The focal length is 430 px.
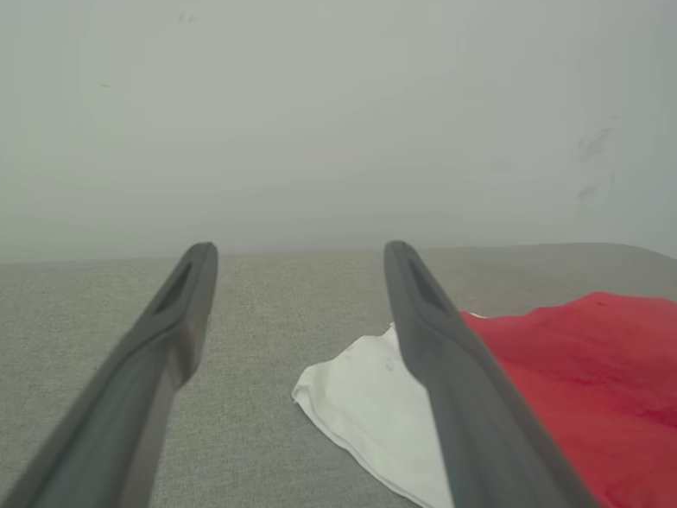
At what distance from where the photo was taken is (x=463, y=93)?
0.677m

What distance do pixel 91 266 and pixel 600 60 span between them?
2.770 ft

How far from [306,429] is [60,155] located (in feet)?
1.676

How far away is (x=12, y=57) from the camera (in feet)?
1.563

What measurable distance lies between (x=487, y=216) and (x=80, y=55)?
2.299 ft

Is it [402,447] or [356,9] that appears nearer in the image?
[402,447]

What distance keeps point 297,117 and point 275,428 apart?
46.6cm

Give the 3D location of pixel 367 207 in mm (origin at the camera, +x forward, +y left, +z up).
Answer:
(719, -48, 79)

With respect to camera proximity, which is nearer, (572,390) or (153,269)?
(572,390)

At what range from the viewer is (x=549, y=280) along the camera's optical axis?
502 mm

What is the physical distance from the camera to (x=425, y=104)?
66.5cm

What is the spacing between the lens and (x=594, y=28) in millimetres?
692

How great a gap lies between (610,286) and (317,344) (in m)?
0.372

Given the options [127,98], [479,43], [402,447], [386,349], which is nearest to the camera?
[402,447]

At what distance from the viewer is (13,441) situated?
23.7cm

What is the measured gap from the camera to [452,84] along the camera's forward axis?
663 mm

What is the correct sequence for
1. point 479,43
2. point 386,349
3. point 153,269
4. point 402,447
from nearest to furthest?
point 402,447 < point 386,349 < point 153,269 < point 479,43

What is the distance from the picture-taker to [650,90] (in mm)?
787

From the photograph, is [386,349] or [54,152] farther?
[54,152]

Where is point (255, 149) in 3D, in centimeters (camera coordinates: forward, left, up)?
(61.8, 12.4, 15.5)

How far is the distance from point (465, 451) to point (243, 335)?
0.973 ft

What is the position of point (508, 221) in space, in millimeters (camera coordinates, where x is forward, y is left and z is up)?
(827, -324, 63)

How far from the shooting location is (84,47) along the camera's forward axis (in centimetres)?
49.5
